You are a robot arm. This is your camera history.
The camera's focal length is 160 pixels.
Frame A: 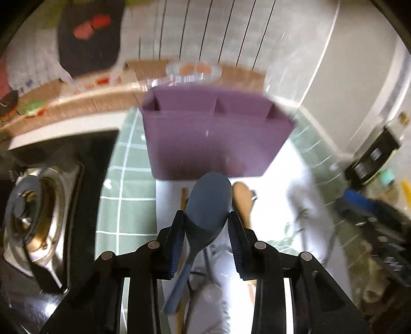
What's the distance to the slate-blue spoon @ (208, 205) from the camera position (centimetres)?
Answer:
12.1
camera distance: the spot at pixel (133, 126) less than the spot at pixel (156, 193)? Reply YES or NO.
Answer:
NO
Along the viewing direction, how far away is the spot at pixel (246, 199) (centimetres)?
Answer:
22.0
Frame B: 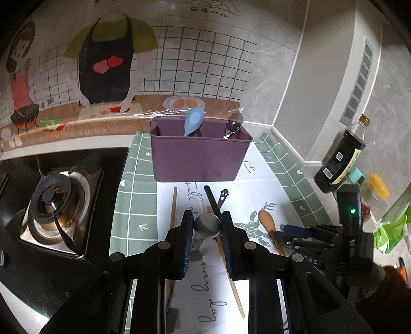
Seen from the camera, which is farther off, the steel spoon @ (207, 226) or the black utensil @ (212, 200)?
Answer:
black utensil
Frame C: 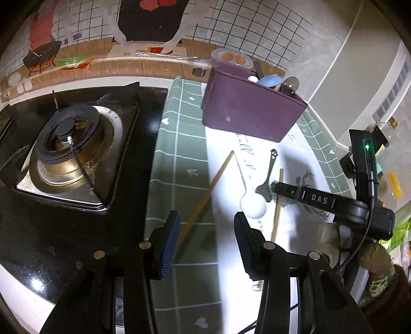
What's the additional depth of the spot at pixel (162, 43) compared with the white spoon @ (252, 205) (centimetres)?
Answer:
6.7
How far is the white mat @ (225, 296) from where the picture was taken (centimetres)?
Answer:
13.7
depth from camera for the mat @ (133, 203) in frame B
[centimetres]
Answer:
26.5
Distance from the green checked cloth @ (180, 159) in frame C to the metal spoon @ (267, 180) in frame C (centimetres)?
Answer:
14.3
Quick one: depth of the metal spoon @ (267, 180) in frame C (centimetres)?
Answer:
24.7
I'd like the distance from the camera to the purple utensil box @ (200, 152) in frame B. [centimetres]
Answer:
28.1
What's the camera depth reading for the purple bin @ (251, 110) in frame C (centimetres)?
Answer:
24.7
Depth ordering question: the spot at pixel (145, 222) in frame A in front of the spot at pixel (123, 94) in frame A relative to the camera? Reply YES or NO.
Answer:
YES
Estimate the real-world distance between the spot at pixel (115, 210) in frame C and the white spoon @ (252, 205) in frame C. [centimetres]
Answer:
17.7
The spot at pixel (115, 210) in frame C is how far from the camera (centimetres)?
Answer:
15.5
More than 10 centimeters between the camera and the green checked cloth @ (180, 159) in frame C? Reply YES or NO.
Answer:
YES
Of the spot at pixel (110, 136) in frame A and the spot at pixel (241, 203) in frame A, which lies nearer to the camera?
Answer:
spot at pixel (241, 203) in frame A
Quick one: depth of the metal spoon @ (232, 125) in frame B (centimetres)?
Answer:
32.7
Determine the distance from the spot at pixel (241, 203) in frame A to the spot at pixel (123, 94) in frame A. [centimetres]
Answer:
31.7
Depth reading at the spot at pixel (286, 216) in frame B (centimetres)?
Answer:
30.8
